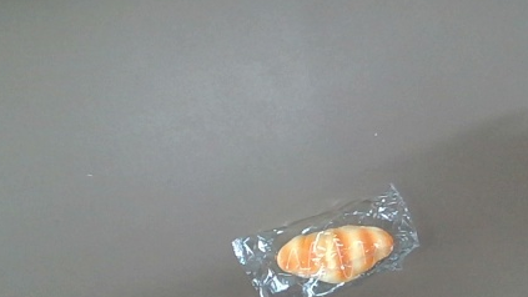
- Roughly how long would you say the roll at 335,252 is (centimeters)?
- The actual length of the roll at 335,252 is close to 13.3 cm.
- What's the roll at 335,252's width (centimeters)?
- A grasp on the roll at 335,252 requires a jaw opening of about 6.3 cm.
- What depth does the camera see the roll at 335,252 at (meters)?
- The depth of the roll at 335,252 is 0.542 m.
